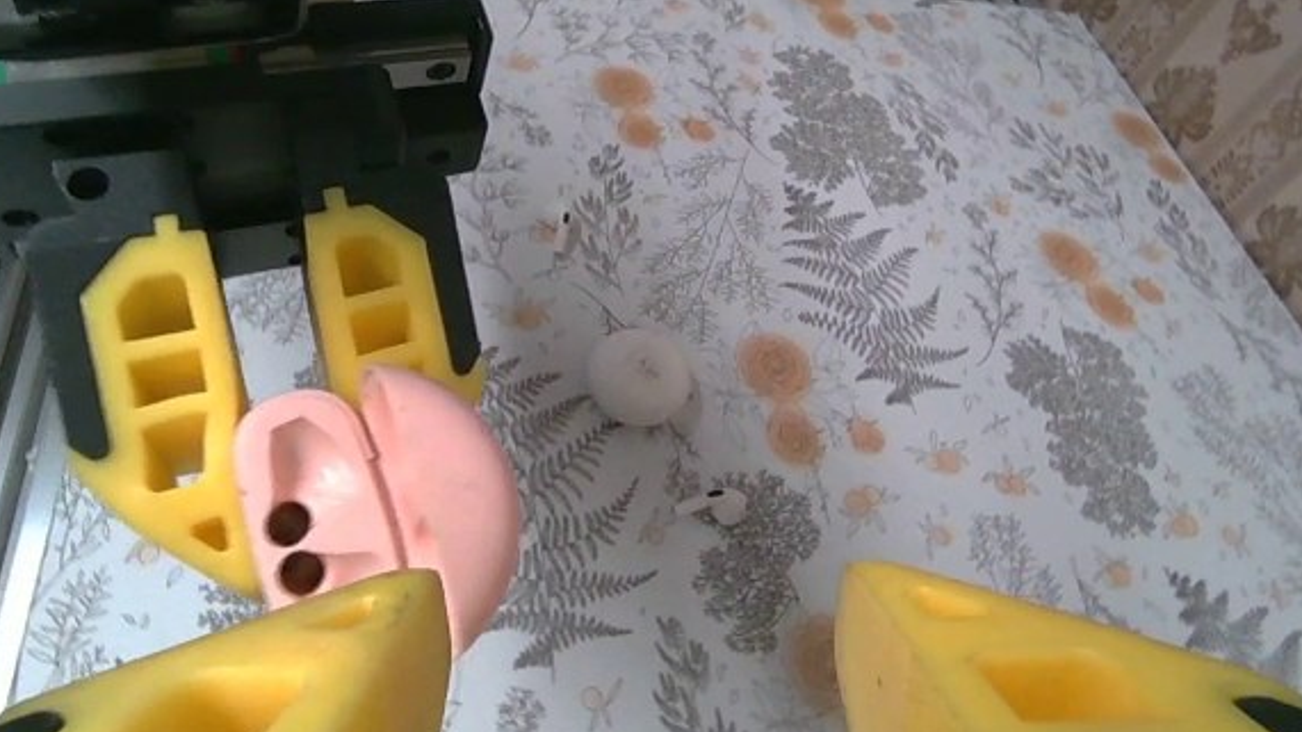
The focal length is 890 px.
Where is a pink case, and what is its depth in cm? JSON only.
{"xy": [395, 486], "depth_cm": 14.2}
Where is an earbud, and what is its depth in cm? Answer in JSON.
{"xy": [726, 507], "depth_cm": 39.8}
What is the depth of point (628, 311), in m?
0.465
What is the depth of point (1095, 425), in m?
0.487
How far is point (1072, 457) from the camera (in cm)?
47.0
